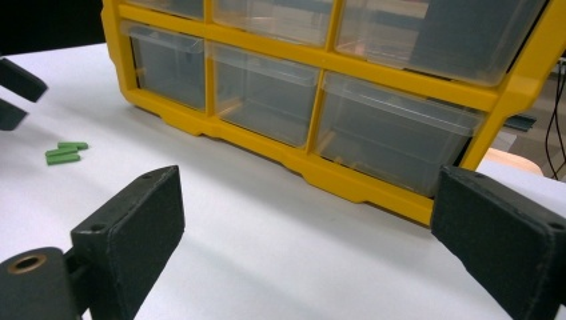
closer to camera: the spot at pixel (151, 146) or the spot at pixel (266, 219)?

the spot at pixel (266, 219)

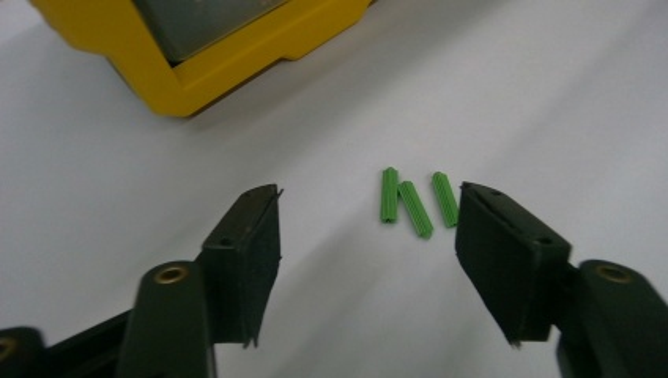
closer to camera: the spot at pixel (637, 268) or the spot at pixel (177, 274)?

the spot at pixel (177, 274)

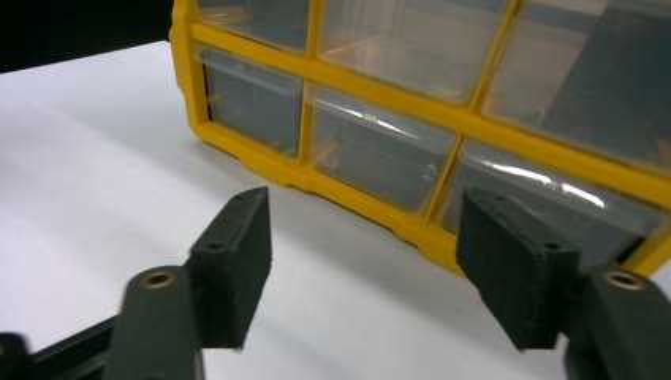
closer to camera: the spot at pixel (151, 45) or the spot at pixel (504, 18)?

the spot at pixel (504, 18)

